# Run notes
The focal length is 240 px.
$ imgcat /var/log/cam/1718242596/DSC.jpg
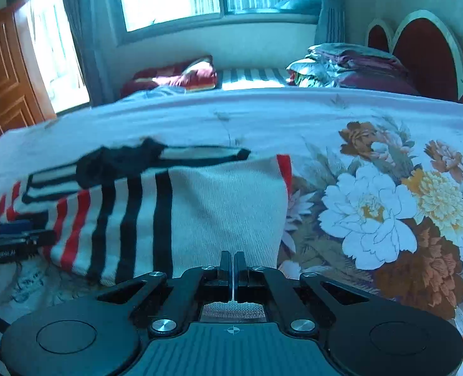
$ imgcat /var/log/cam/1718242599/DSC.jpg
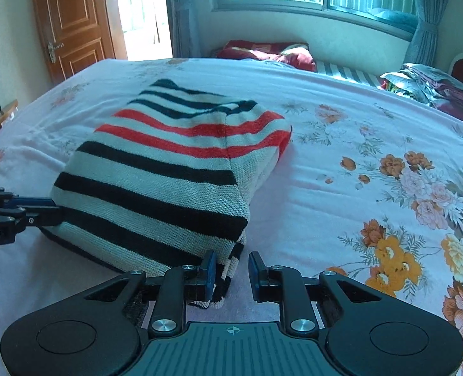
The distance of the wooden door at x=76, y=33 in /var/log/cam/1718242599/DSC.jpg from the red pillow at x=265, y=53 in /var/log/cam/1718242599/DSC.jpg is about 177 cm.
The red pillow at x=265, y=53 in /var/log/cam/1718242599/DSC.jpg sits 140 cm from the camera.
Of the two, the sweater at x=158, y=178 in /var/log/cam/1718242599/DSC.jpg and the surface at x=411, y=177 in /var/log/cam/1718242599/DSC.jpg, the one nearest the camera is the sweater at x=158, y=178 in /var/log/cam/1718242599/DSC.jpg.
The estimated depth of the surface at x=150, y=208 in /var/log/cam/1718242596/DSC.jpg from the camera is 25 cm.
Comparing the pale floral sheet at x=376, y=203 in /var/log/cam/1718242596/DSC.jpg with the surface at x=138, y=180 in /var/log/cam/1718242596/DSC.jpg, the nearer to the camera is the pale floral sheet at x=376, y=203 in /var/log/cam/1718242596/DSC.jpg.
